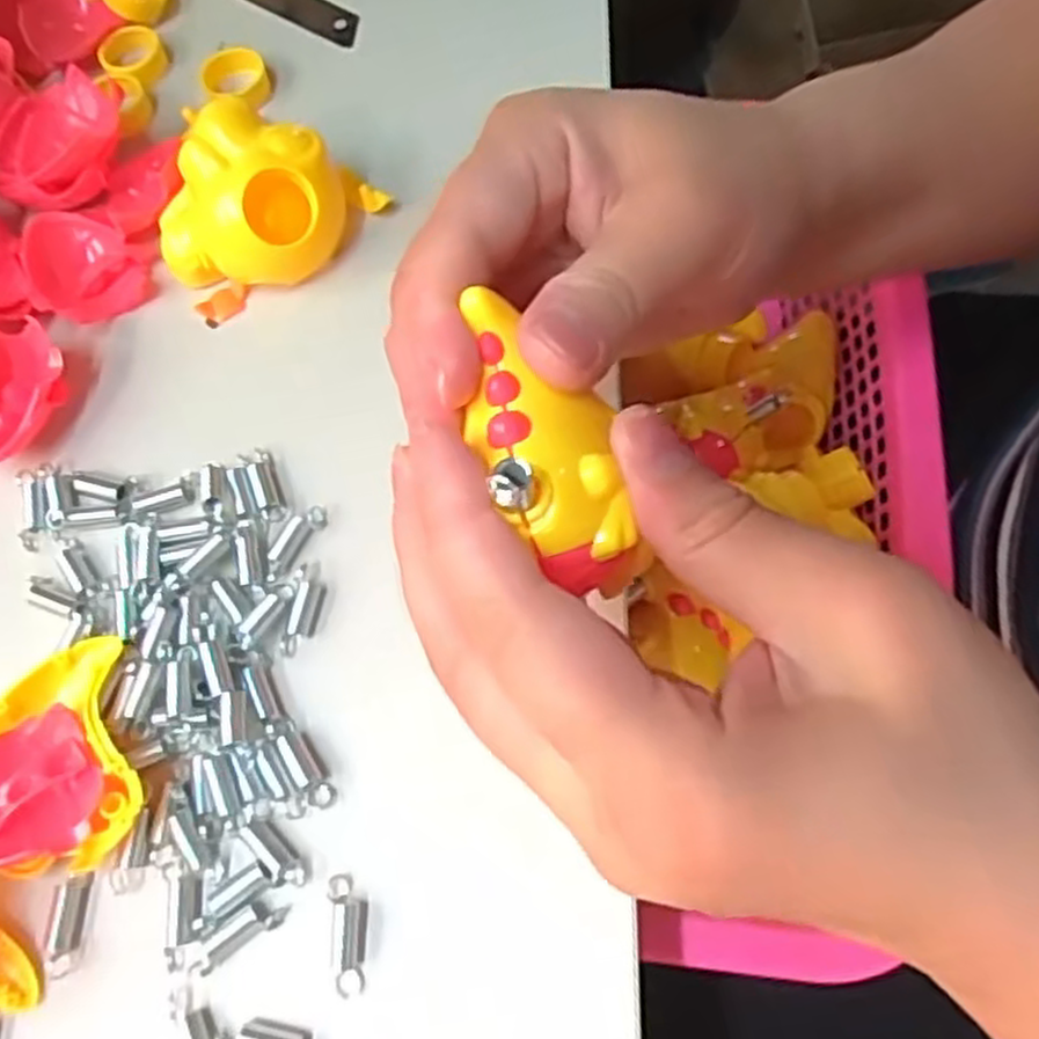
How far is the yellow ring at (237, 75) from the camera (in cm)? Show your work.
Endpoints: (200, 78), (273, 78)
Real span ≈ 2.9 cm
Span in pixels = 273 - 200 = 73 px
Focal length ≈ 900 px
Depth = focal length · real span / span in pixels = 900 · 2.9 / 73 = 35.8 cm
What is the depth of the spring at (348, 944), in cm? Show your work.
Endpoints: (345, 873), (353, 996)
Real span ≈ 3.1 cm
Span in pixels = √((353 - 345)² + (996 - 873)²) = 123 px
Depth = focal length · real span / span in pixels = 900 · 3.1 / 123 = 22.7 cm
